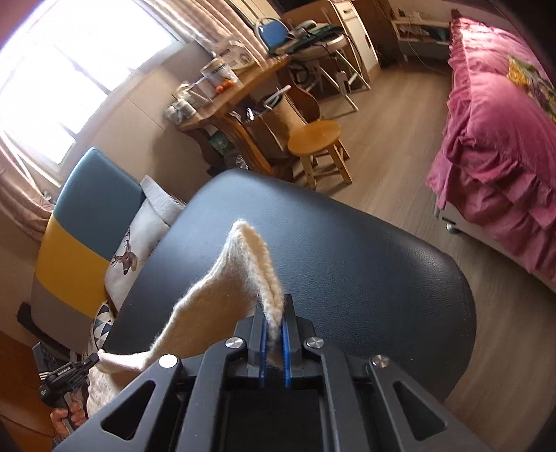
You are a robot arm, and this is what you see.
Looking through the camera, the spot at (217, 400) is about 4.8 cm away.
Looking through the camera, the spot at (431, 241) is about 59.8 cm away.
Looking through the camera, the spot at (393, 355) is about 14.3 cm away.
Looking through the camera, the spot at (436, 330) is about 13.2 cm away.
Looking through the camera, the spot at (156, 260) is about 42.1 cm away.
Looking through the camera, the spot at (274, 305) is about 10.6 cm away.
